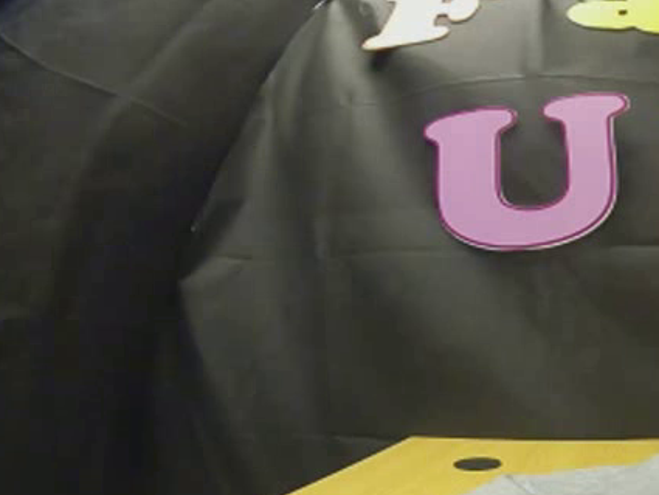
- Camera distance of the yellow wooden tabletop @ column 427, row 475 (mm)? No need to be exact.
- Approximately 449 mm
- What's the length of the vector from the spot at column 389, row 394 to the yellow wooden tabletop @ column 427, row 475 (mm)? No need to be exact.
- Approximately 211 mm
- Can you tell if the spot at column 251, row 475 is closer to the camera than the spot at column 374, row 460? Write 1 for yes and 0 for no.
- 0
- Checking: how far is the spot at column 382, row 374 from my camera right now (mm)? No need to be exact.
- Approximately 668 mm
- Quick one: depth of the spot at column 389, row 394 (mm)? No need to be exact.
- Approximately 657 mm
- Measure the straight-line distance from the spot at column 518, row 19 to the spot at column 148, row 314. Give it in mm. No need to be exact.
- Approximately 802 mm
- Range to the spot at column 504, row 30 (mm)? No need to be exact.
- Approximately 750 mm
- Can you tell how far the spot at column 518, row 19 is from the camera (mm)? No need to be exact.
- Approximately 749 mm
